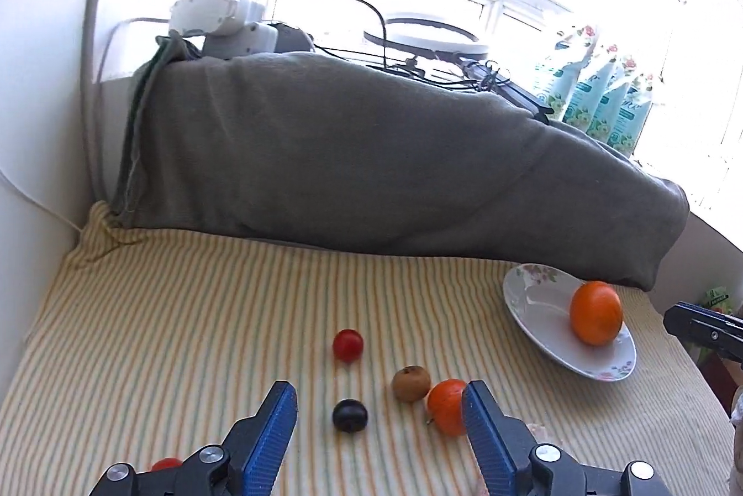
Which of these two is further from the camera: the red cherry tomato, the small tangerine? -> Depth comparison of the red cherry tomato and the small tangerine: the farther is the red cherry tomato.
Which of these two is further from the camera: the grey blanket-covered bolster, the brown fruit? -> Depth comparison of the grey blanket-covered bolster and the brown fruit: the farther is the grey blanket-covered bolster.
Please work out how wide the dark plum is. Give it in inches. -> The real-world width of the dark plum is close to 0.9 inches.
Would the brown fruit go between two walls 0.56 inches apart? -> No
